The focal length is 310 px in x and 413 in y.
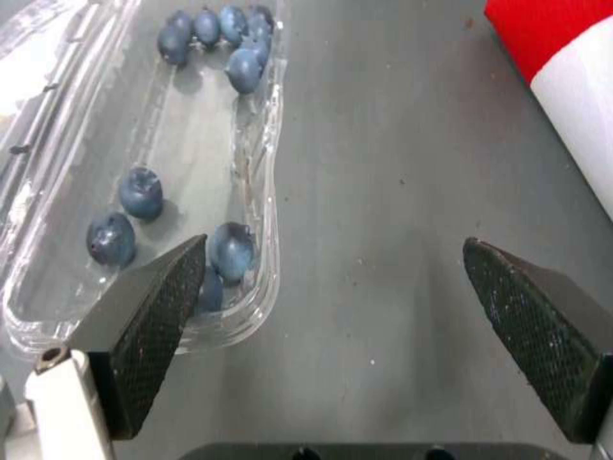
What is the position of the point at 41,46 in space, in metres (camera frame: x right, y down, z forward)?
(-0.204, -0.108, 0.237)

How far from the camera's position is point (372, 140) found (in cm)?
18.1

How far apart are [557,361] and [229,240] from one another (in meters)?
0.120

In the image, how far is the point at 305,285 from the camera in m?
0.142

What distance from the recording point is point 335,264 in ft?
0.480

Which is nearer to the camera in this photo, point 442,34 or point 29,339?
point 29,339

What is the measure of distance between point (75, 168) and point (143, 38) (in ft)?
0.341

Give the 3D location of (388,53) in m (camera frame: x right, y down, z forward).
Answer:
(0.059, -0.096, 0.219)

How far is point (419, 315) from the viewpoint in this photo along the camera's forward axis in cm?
13.4

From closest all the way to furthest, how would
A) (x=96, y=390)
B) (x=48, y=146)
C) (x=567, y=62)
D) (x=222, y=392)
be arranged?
(x=96, y=390), (x=222, y=392), (x=567, y=62), (x=48, y=146)

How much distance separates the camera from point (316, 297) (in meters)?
0.140

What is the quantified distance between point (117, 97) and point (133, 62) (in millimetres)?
31

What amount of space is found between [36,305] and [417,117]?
214 mm

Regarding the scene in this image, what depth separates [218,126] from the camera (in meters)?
0.194

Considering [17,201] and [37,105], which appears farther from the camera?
[37,105]

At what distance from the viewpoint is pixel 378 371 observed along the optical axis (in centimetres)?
12.4

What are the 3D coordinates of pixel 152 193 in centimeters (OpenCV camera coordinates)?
(-7.8, -1.5, 15.7)

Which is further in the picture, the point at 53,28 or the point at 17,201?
the point at 53,28

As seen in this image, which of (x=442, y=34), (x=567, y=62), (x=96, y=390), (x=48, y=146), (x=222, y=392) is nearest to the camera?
(x=96, y=390)

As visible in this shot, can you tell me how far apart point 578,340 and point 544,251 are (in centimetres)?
9.1

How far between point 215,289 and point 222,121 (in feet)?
0.302

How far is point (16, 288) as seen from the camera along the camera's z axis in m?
0.148

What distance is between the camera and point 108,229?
139 mm
